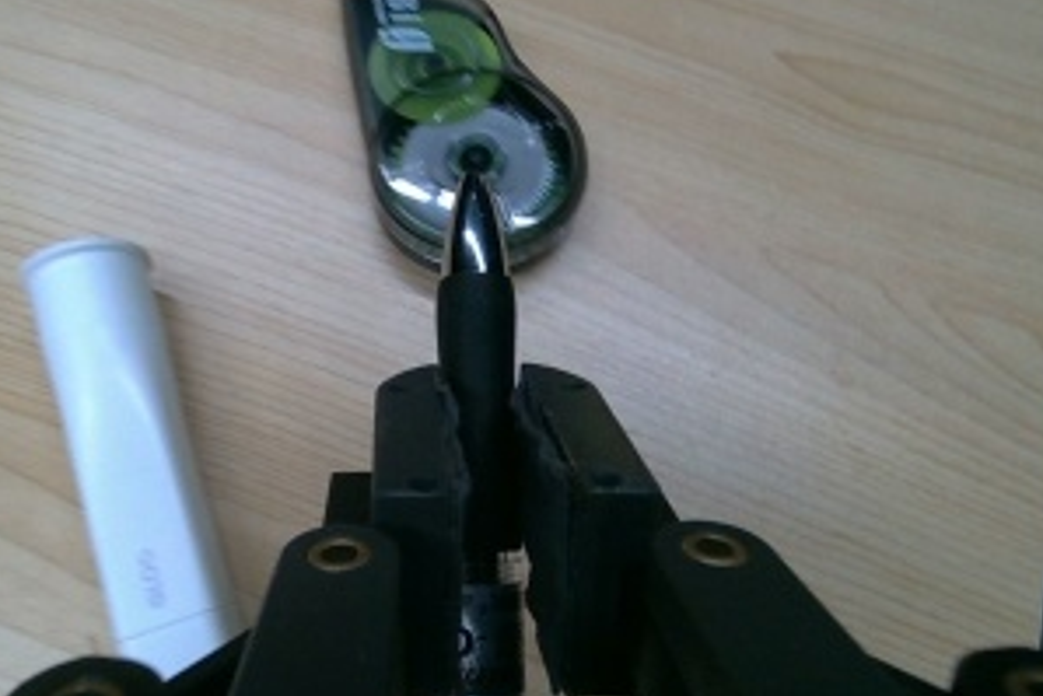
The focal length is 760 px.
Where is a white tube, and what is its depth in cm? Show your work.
Position in the image: (162, 568)
Endpoints: (75, 469), (187, 440)
Size in the image = √((187 − 75)² + (469 − 440)²) = 116 px
Actual size ≈ 2.1 cm
Depth = focal length × actual size ÷ size in the image = 760 × 2.1 ÷ 116 = 13.8 cm
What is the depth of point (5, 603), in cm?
15.6
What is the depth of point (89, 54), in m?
0.19
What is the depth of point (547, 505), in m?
0.08
